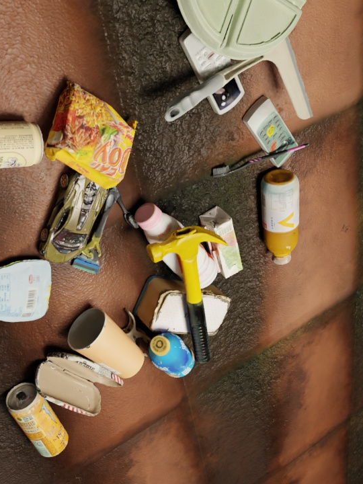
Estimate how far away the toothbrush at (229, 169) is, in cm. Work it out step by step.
Opposite edges: (211, 171), (307, 146)
True size across the line of sight ≈ 17.0 cm
Apparent size = sqrt((307 - 211)^2 + (171 - 146)^2) = 99 px
Focal length ≈ 620 px
Depth = focal length * true size / apparent size = 620 * 17.0 / 99 = 106.5 cm
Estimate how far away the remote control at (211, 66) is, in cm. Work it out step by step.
Opposite edges: (186, 29), (227, 111)
True size across the line of sight ≈ 13.8 cm
Apparent size = sqrt((227 - 186)^2 + (111 - 29)^2) = 92 px
Depth = focal length * true size / apparent size = 620 * 13.8 / 92 = 93.0 cm
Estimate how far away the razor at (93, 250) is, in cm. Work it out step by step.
Opposite edges: (117, 189), (76, 268)
True size across the line of sight ≈ 13.6 cm
Apparent size = sqrt((117 - 76)^2 + (268 - 189)^2) = 89 px
Depth = focal length * true size / apparent size = 620 * 13.6 / 89 = 94.7 cm
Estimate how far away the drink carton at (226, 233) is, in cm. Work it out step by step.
Opposite edges: (211, 208), (235, 274)
True size across the line of sight ≈ 12.4 cm
Apparent size = sqrt((235 - 211)^2 + (274 - 208)^2) = 70 px
Depth = focal length * true size / apparent size = 620 * 12.4 / 70 = 109.8 cm
